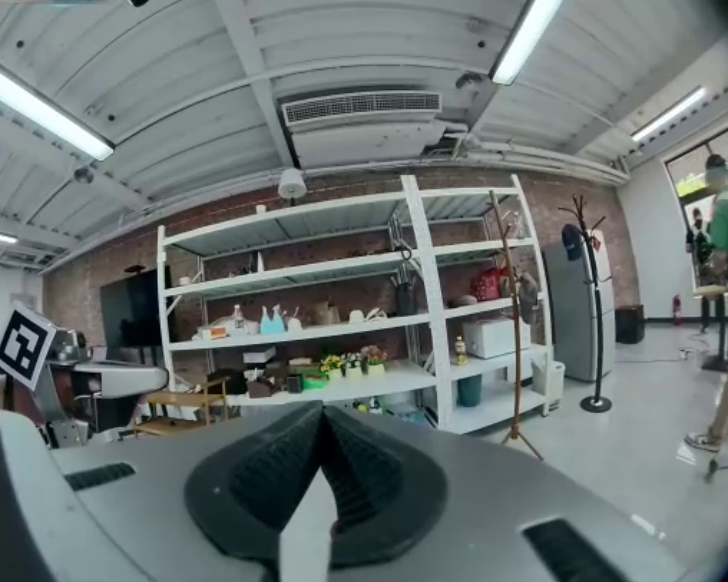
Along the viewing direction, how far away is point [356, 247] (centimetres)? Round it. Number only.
205
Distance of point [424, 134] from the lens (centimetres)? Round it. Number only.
174
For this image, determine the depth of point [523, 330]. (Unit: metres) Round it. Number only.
1.54
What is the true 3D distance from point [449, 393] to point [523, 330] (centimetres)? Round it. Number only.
79
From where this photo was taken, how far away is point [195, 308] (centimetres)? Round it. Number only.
185
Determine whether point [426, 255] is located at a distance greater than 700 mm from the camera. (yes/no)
yes
